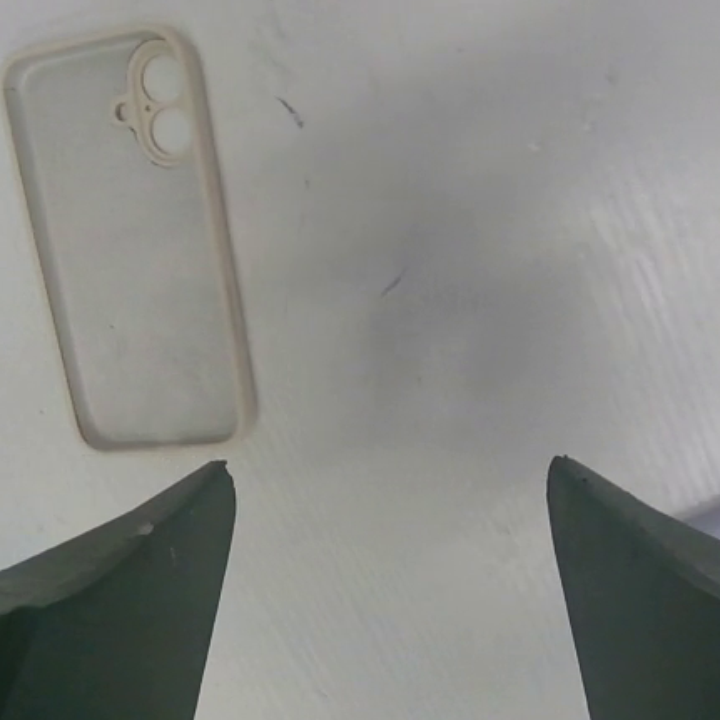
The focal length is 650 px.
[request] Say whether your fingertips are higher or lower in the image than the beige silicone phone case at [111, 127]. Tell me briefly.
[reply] The fingertips are lower in the image.
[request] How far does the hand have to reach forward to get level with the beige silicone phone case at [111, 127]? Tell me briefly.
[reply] About 16.0 centimeters along the axis.
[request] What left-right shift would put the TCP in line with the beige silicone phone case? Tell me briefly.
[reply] Maybe 11.2 centimeters to the left.
